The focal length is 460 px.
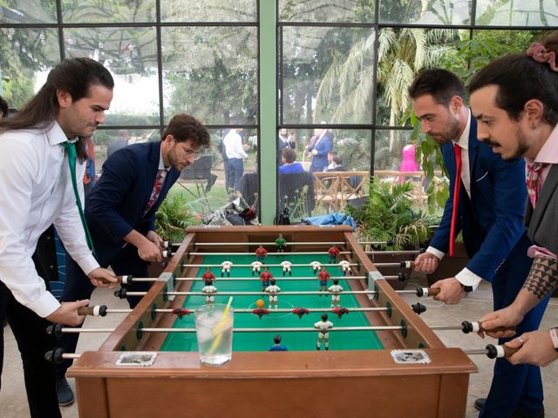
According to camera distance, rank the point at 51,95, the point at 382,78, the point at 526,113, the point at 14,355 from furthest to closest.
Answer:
the point at 382,78, the point at 14,355, the point at 51,95, the point at 526,113

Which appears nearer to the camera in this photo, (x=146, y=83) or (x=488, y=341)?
(x=488, y=341)

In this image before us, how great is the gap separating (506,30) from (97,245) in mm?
4562

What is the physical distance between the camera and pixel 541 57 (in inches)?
50.1

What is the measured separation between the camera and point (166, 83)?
15.7 feet

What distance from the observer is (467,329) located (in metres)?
1.42

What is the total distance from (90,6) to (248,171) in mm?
2288

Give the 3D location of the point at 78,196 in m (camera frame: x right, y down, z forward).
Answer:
(-0.79, -0.05, 1.80)

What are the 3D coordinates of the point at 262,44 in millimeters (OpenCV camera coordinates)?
(-163, -1660, 4629)

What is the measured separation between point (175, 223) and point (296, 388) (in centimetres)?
337

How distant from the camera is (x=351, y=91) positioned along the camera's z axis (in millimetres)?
4828

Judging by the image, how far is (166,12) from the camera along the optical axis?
4648 mm

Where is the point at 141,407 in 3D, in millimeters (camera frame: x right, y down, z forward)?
(-344, 498, 1146)

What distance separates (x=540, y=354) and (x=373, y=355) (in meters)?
0.46

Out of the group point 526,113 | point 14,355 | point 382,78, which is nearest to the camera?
point 526,113

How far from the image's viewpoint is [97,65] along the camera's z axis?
5.47ft

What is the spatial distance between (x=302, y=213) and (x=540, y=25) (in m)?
3.16

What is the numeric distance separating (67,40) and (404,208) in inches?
148

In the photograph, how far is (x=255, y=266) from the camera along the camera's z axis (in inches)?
86.3

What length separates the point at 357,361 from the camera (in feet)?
3.83

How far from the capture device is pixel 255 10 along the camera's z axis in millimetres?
4660

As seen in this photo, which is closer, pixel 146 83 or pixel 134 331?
pixel 134 331

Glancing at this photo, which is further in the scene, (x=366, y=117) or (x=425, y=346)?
(x=366, y=117)
